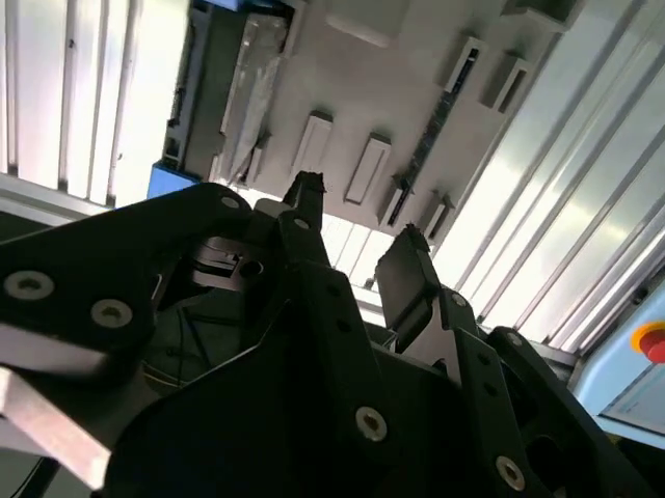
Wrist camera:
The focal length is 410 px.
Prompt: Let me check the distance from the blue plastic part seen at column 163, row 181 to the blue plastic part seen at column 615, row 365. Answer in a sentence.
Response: I'd say 432mm.

